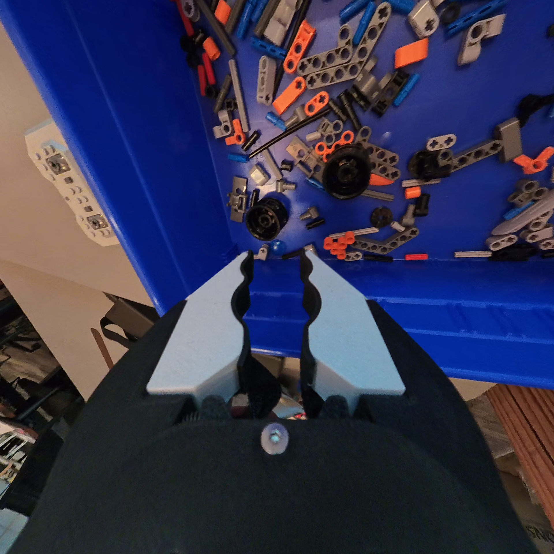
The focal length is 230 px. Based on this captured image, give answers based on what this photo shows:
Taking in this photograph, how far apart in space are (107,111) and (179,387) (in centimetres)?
13.0

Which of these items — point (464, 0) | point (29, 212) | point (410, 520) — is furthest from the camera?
point (29, 212)

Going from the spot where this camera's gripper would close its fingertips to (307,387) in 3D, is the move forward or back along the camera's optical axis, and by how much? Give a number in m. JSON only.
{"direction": "forward", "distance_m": 0.041}

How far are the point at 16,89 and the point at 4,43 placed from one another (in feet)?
0.095

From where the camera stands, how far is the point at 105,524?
0.127ft

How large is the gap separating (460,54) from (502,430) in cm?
193.5

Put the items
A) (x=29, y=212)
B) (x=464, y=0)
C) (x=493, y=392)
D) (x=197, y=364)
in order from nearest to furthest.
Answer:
(x=197, y=364) → (x=464, y=0) → (x=29, y=212) → (x=493, y=392)

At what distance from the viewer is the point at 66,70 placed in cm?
9.5

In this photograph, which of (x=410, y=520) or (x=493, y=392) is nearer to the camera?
(x=410, y=520)

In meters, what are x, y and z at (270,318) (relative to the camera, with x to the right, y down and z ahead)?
(-0.005, 0.031, 0.171)

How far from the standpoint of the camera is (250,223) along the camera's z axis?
0.634 feet

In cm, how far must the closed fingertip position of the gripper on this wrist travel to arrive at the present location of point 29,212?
31.8

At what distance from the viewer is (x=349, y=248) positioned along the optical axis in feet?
0.665

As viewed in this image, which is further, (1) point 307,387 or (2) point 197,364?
(1) point 307,387

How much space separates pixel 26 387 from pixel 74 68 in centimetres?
264.4

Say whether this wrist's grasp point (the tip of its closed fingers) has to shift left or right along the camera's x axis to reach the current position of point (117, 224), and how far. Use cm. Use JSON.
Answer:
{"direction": "left", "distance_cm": 8.3}

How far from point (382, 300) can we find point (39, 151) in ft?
0.953

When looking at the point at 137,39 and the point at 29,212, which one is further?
the point at 29,212

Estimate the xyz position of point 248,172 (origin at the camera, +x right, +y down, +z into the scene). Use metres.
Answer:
(-0.022, -0.081, 0.181)

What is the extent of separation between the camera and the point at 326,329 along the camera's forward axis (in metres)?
0.080

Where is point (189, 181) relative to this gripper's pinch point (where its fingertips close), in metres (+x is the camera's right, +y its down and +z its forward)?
(-0.062, -0.053, 0.014)

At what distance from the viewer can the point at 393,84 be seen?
0.440 feet

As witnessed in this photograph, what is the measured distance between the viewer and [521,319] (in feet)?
0.462

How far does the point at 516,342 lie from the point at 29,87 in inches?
15.49

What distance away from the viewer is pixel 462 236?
0.177 metres

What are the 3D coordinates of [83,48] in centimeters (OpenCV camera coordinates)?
(-8.3, -9.8, 9.9)

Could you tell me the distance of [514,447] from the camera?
333mm
